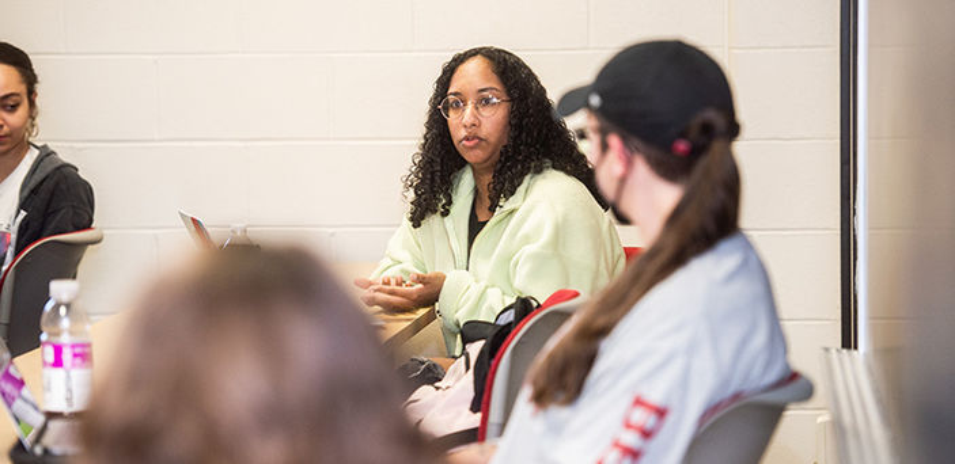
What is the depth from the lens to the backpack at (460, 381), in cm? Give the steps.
Opposite edges: (522, 296), (449, 447)
Actual span across the view ≈ 31.3 cm
Apparent span = √((522 - 449)² + (447 - 296)²) = 168 px
Focal length ≈ 2590 px
Depth = focal length × actual span / apparent span = 2590 × 31.3 / 168 = 482.5 cm
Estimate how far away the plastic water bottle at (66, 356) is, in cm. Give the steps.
Opposite edges: (63, 279), (68, 415)
Actual span across the view ≈ 21.0 cm
Apparent span = √((68 - 63)² + (415 - 279)²) = 136 px
Depth = focal length × actual span / apparent span = 2590 × 21.0 / 136 = 399.9 cm
